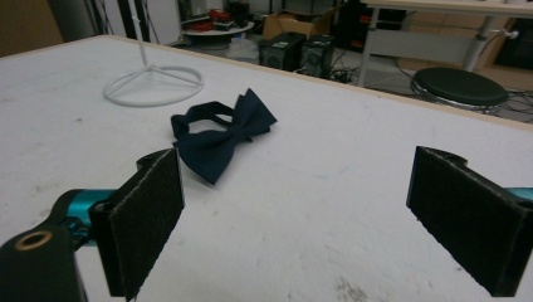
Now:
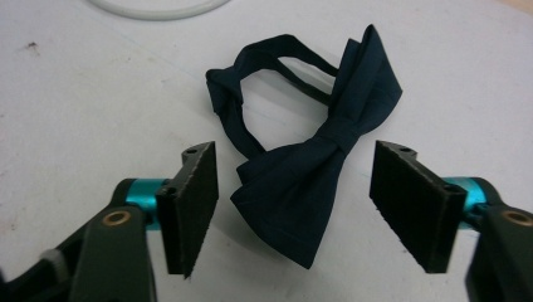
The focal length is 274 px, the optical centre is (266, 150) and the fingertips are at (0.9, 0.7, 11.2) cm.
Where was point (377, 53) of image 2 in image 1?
[253, 98]
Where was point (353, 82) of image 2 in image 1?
[240, 109]
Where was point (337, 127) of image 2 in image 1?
[233, 128]
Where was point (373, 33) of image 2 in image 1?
[250, 90]
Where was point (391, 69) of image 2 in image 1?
[267, 109]
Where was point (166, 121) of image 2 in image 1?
[147, 143]
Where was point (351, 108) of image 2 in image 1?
[239, 119]
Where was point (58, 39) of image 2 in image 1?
[93, 117]
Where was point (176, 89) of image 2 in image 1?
[155, 131]
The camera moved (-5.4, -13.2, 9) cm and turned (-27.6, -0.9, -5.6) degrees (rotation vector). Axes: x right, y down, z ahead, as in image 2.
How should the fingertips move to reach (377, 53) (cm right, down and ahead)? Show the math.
Same point in image 1: (253, 98)
Lens distortion: small
Without the rotation = (253, 98) rotated by (27.6, 0.9, 5.6) degrees = (269, -68)
Parallax in y = -68 - 53 = -121 px
Pixels from centre = -68 - 150 = -218 px
Depth = (focal length * move down - pixels from centre * move ahead) / parallax = (274 * (-13.2) - (-218) * 9) / (-121) = (-3616.8 - (-1962)) / (-121) = -1654.8 / (-121) = 13.7 cm
Right of the camera = (x - centre x) * depth / focal length = (377 - 266) * 13.7 / 274 = 5.5 cm
Down from the camera = (y - centre y) * depth / focal length = (53 - 150) * 13.7 / 274 = -4.8 cm
Offset = (right, down, depth) - fingertips = (5.5, -4.8, 13.7) - (0.9, 0.7, 11.2) = (4.6, -5.5, 2.5) cm
Between the fingers? no
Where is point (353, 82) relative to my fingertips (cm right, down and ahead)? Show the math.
Same point in image 1: (240, 109)
Lens distortion: small
Without the rotation = (240, 109) rotated by (27.6, 0.9, 5.6) degrees = (252, -52)
Parallax in y = -52 - 82 = -134 px
Pixels from centre = -52 - 150 = -202 px
Depth = (focal length * move down - pixels from centre * move ahead) / parallax = (274 * (-13.2) - (-202) * 9) / (-134) = (-3616.8 - (-1818)) / (-134) = -1798.8 / (-134) = 13.4 cm
Right of the camera = (x - centre x) * depth / focal length = (353 - 266) * 13.4 / 274 = 4.3 cm
Down from the camera = (y - centre y) * depth / focal length = (82 - 150) * 13.4 / 274 = -3.3 cm
Offset = (right, down, depth) - fingertips = (4.3, -3.3, 13.4) - (0.9, 0.7, 11.2) = (3.4, -4.0, 2.2) cm
Between the fingers? no
